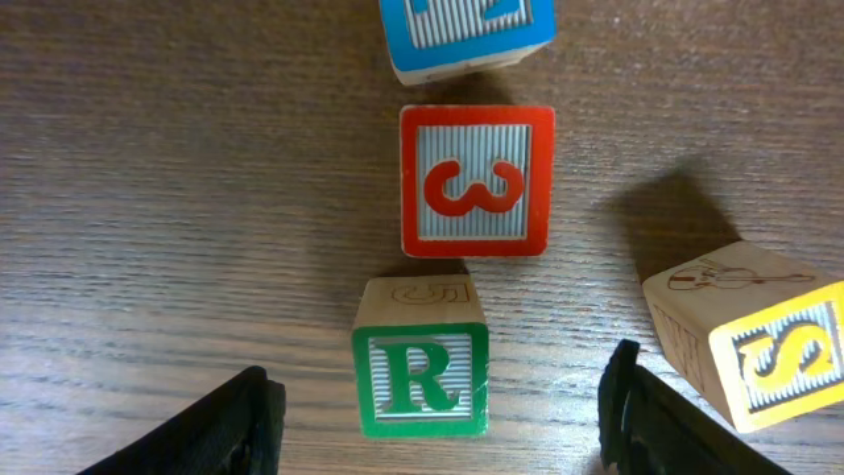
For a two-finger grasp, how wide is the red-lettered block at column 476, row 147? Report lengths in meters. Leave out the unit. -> 0.030
